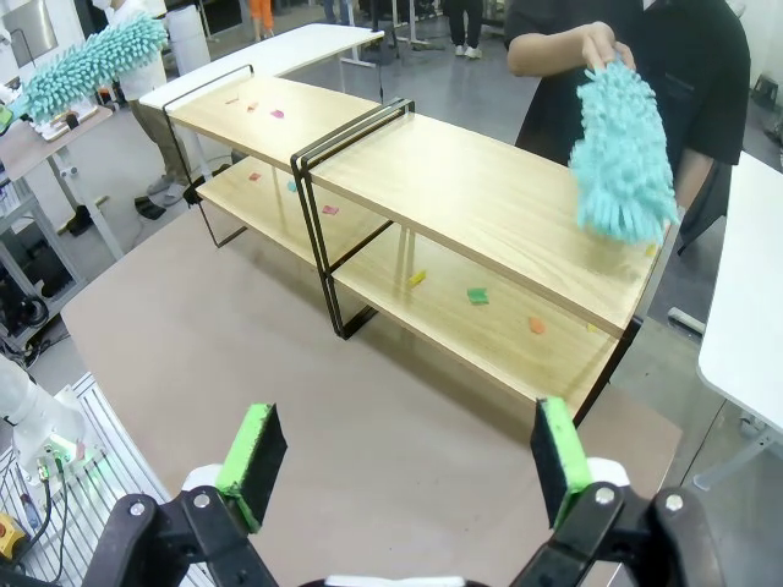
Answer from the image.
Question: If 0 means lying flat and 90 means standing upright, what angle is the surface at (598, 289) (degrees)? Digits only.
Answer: 0

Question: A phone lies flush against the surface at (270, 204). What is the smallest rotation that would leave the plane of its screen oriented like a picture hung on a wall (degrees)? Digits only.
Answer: 89

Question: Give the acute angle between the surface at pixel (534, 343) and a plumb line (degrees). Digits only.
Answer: 89

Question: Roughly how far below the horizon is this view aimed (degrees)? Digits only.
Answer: 49

